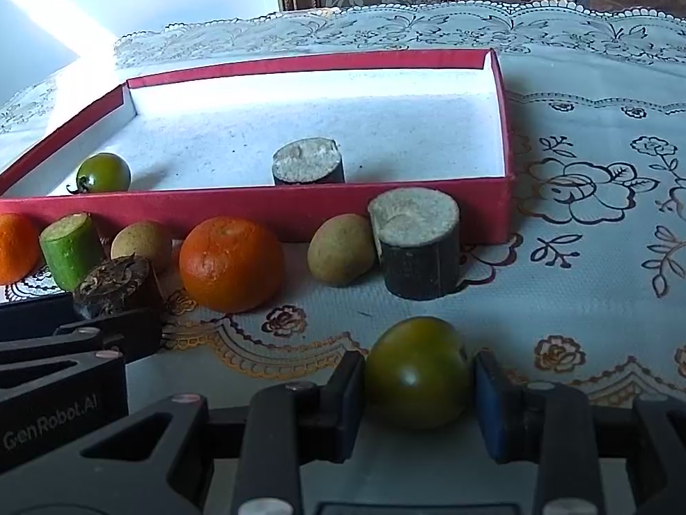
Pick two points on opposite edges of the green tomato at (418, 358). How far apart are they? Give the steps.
True size ≈ 3.0 cm
Edge pixels: (418, 317), (418, 429)
Size in pixels = 429 - 317 = 112 px
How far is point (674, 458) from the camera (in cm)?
6.4
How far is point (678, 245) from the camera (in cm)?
21.8
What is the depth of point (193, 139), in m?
0.350
